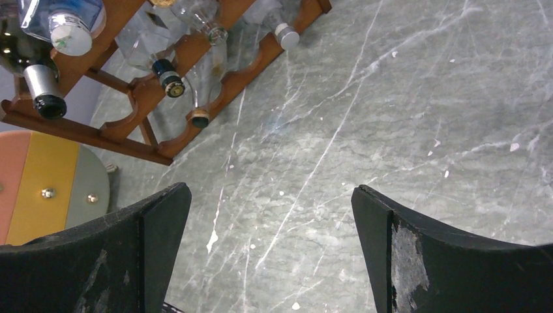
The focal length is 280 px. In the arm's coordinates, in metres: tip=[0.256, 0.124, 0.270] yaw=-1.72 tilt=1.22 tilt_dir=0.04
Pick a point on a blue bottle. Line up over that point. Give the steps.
Blue bottle: at (58, 21)
Where the gripper would land: (368, 223)
Offset right in the picture ≈ -0.215 m
Offset up in the picture ≈ 0.173 m
Picture right, in the arm's axes = (cos(yaw), sin(yaw)) = (cos(-1.72), sin(-1.72)) = (-0.149, -0.989)
Picture up, in the arm's axes = (-sin(yaw), cos(yaw)) = (0.989, -0.149)
Move = offset right × picture right + offset up × picture up = -0.215 × (-0.149, -0.989) + 0.173 × (0.989, -0.149) = (0.203, 0.187) m
Target = tip + move = (0.256, 0.124) + (0.203, 0.187) = (0.459, 0.311) m
Distance to move = √(0.203² + 0.187²) = 0.276 m
Lined up before moving (within 0.02 m)? 0.276 ≥ 0.02, so no
